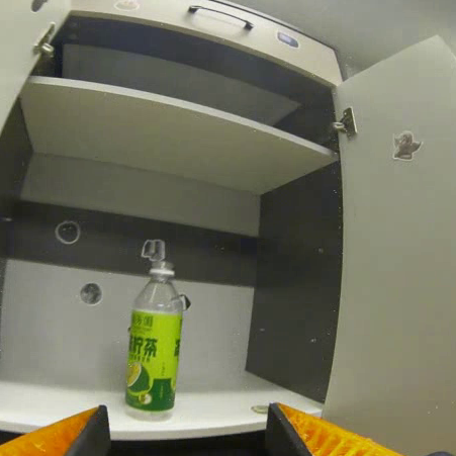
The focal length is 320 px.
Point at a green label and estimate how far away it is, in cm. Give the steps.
Position in the image: (154, 359)
Edges: (127, 359), (177, 363)
Apparent span = sqrt((177 - 127)^2 + (363 - 359)^2) = 50 px
True span: about 5.6 cm
Distance from the camera = focal length * true span / apparent span = 320 * 5.6 / 50 = 35.8 cm
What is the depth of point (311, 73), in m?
0.42
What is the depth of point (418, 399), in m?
0.25
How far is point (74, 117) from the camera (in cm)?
39.9
